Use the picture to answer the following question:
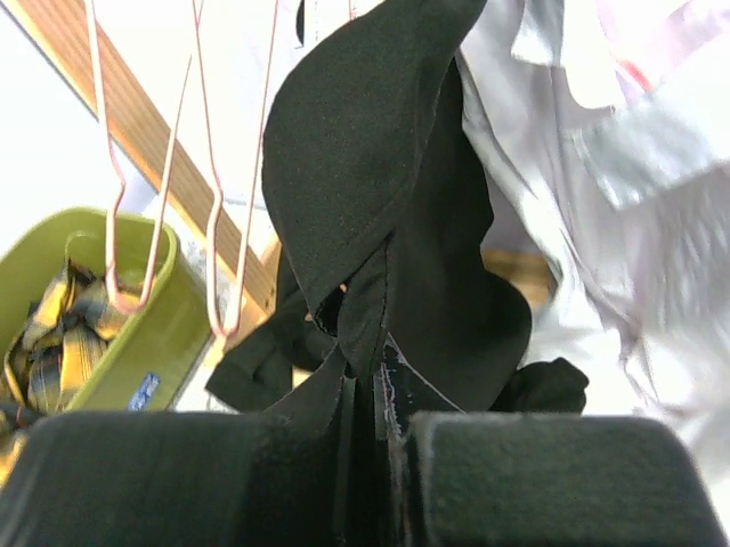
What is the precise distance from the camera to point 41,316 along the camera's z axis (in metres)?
0.527

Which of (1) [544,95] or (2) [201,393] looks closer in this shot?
(1) [544,95]

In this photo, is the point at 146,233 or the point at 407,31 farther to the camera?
the point at 146,233

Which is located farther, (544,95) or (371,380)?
(544,95)

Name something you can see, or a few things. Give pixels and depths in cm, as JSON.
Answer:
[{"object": "white shirt", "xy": [616, 228], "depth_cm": 38.2}]

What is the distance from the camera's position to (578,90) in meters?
0.257

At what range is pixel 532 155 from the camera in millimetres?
410

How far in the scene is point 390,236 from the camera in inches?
4.21

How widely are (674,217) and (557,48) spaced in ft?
0.400

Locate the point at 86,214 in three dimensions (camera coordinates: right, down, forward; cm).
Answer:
(-40.7, -9.2, 63.7)

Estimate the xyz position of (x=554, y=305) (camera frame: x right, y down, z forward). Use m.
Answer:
(0.173, 0.025, 0.415)

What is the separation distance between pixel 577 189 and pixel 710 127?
0.655 ft

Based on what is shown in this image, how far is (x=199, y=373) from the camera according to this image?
63.4cm

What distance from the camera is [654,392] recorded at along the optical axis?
402 mm

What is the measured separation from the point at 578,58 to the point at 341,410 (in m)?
0.256

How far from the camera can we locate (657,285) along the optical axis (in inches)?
12.62

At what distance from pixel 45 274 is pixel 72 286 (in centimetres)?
16.4

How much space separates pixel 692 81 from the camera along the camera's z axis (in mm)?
178
